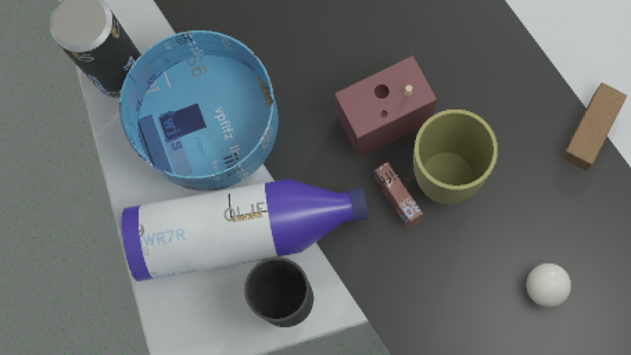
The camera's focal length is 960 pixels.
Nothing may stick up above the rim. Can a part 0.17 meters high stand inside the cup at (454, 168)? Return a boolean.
False
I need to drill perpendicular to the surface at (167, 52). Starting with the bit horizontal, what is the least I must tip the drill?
Roughly 2°
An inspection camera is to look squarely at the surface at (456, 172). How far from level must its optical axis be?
Roughly 90°
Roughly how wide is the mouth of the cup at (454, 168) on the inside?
Roughly 0.06 meters
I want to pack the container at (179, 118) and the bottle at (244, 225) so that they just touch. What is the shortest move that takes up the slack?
Roughly 0.01 meters
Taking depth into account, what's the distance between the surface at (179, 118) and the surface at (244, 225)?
Roughly 0.15 meters
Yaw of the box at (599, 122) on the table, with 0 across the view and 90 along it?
Roughly 61°
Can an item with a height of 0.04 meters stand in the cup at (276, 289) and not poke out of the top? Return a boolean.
True
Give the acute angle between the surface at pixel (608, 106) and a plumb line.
Roughly 90°
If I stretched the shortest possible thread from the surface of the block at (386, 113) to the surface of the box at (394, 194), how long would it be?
Roughly 0.02 meters
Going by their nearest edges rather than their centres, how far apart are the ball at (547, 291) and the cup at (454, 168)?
Roughly 0.09 meters
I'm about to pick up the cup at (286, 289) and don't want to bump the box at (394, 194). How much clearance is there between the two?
Roughly 0.11 meters
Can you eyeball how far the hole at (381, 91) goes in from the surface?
Roughly 0.02 meters
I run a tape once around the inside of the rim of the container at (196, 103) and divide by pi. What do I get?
Roughly 0.14 meters
